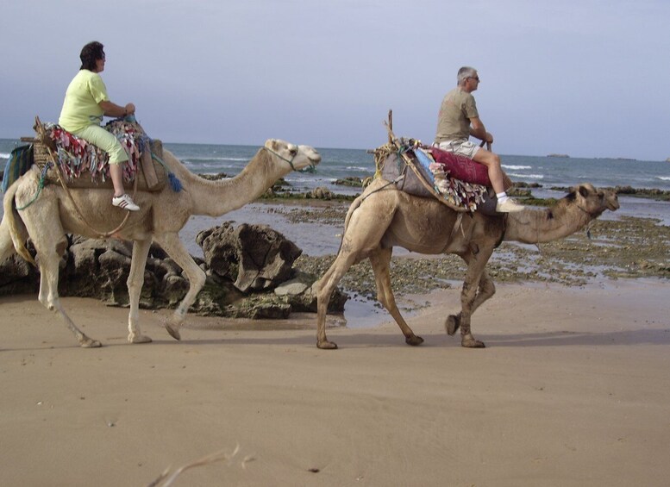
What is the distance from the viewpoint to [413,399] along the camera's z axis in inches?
213

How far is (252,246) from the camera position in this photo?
10.2 m

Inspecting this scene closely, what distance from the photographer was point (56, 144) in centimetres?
695

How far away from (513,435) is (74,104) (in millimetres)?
4884

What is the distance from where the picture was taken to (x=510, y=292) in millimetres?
11117

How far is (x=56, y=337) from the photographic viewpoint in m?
7.23

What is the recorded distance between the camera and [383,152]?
26.1 ft

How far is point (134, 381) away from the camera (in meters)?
5.59

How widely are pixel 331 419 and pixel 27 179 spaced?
12.7 ft

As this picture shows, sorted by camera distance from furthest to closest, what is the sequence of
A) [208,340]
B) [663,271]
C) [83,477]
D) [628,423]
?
[663,271] > [208,340] > [628,423] > [83,477]

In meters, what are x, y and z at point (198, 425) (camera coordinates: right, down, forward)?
(-0.86, 1.14, 4.69)

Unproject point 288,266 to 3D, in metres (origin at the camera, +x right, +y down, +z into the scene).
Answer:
(-0.63, 0.32, 10.16)

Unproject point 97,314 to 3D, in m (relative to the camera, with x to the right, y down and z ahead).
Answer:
(-2.68, 0.80, 8.41)

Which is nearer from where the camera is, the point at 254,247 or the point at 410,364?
the point at 410,364

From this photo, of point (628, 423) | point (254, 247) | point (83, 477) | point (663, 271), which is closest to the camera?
point (83, 477)

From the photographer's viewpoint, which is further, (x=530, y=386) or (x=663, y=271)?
(x=663, y=271)

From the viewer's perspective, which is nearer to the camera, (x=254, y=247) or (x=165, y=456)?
(x=165, y=456)

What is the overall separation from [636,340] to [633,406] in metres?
2.74

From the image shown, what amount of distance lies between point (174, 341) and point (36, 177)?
202cm

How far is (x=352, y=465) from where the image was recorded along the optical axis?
14.0 ft

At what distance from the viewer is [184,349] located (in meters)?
6.86

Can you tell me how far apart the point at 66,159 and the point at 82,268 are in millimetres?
2345

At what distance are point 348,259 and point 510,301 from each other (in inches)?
151
